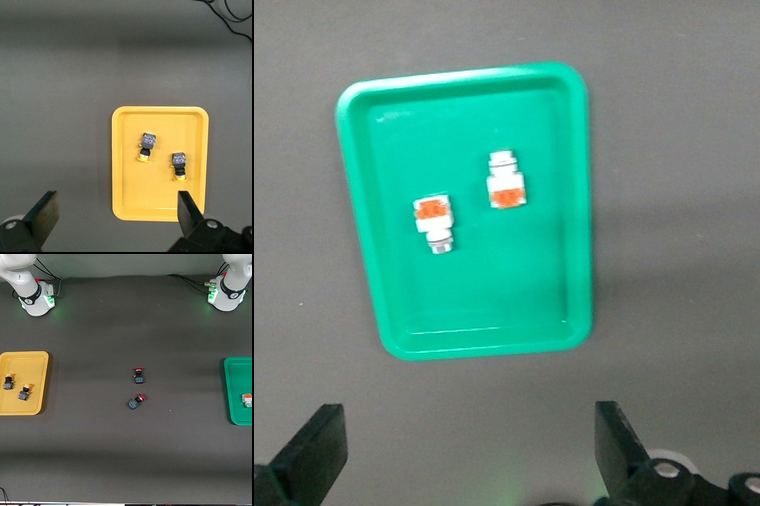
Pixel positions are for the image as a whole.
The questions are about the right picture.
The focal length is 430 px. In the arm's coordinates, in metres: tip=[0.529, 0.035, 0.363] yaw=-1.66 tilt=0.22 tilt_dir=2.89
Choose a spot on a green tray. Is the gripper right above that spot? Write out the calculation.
Green tray: pixel (475, 298)
Going straight down, the gripper lands at: (500, 229)
Offset right in the picture ≈ -0.034 m
Offset up in the picture ≈ -0.088 m
Picture right, in the arm's axes = (cos(yaw), sin(yaw)) = (cos(-1.66), sin(-1.66)) = (-0.089, -0.996)
Picture up, in the arm's axes = (-sin(yaw), cos(yaw)) = (0.996, -0.089)
Move = offset right × picture right + offset up × picture up = -0.034 × (-0.089, -0.996) + (-0.088) × (0.996, -0.089) = (-0.085, 0.042) m
Goal = tip + move = (0.529, 0.035) + (-0.085, 0.042) = (0.444, 0.077) m
Length of the move = √((-0.085)² + 0.042²) = 0.095 m
Lined up (within 0.02 m)? 0.095 ≥ 0.02, so no
